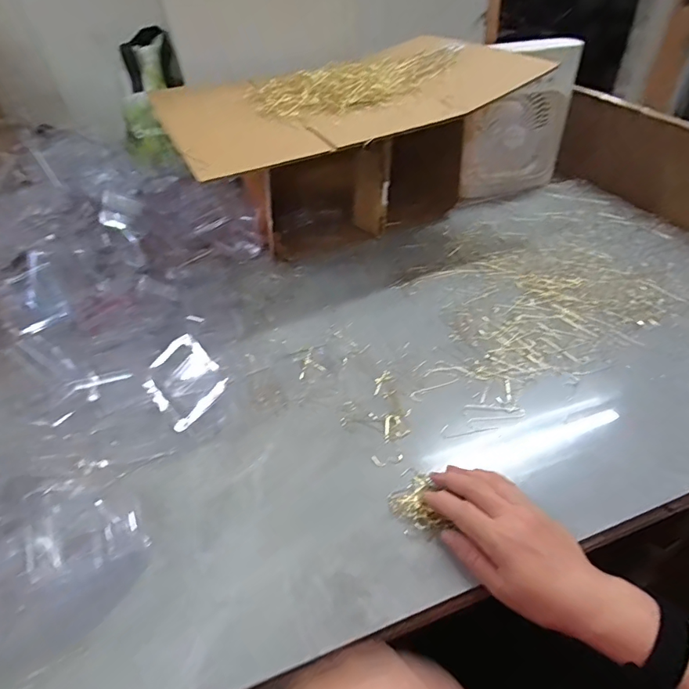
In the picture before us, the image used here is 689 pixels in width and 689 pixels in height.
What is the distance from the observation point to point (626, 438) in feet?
1.555

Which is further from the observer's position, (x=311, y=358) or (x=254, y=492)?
(x=311, y=358)

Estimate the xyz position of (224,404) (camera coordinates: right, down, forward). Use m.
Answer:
(-0.138, 0.069, 0.529)

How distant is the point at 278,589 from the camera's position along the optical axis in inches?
15.19

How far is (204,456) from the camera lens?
483 mm

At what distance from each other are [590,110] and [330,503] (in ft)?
2.941

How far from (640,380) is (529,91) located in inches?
25.26

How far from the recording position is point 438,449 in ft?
1.571

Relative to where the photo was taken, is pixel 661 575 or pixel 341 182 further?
pixel 341 182

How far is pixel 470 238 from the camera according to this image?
0.796m

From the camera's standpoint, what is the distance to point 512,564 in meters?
0.356

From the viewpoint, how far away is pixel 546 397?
525mm

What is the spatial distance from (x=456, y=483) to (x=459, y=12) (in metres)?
1.179

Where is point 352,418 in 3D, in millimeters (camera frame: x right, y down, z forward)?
(9, 82, 510)

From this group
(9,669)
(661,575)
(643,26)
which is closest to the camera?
(9,669)

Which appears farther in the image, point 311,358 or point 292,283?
point 292,283

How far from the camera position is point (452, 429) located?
1.625 feet

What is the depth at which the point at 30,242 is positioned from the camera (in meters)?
0.649

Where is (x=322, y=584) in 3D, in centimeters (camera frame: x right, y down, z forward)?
(-1.8, 20.2, 38.8)

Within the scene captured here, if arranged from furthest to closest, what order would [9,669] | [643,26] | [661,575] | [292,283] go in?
[643,26]
[292,283]
[661,575]
[9,669]

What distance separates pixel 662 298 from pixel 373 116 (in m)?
0.482

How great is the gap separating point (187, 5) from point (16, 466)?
2.654 ft

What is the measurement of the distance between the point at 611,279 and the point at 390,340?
14.02 inches
